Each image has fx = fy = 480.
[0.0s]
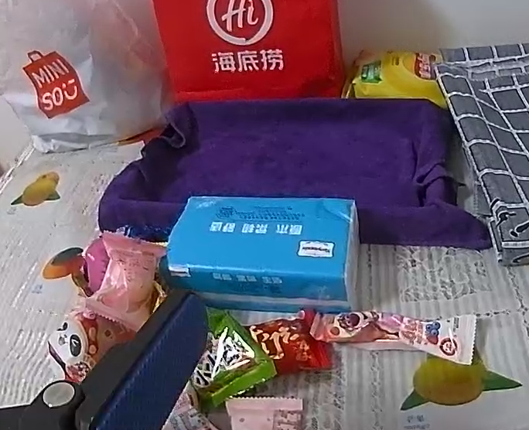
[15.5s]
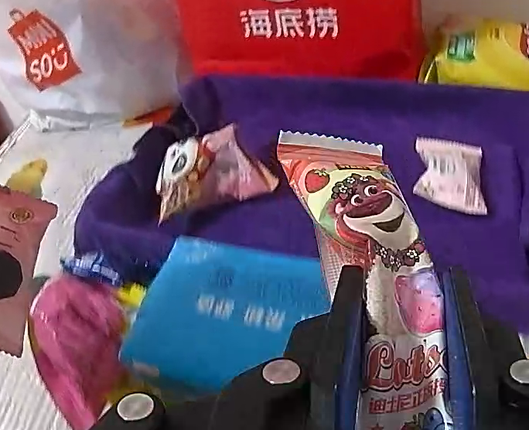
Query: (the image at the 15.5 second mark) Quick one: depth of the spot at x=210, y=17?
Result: About 42.8 cm.
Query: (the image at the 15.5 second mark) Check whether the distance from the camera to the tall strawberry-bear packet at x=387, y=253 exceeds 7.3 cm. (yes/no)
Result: Yes.
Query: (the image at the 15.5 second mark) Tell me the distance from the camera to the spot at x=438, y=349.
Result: About 9.7 cm.
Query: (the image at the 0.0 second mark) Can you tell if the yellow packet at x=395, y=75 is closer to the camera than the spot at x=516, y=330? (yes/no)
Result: No.
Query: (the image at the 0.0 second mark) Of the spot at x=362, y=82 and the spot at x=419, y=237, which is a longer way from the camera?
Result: The spot at x=362, y=82.
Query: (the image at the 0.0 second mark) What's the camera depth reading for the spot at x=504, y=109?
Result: About 49.9 cm.
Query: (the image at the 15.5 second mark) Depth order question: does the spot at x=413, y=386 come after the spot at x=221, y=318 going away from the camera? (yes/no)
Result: No.
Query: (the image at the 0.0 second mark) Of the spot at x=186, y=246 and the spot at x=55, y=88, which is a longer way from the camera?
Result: The spot at x=55, y=88.
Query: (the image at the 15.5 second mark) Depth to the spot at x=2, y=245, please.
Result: About 18.0 cm.
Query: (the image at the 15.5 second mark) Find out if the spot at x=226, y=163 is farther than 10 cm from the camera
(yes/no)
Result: Yes.
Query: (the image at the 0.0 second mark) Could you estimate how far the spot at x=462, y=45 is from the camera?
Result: About 62.2 cm.
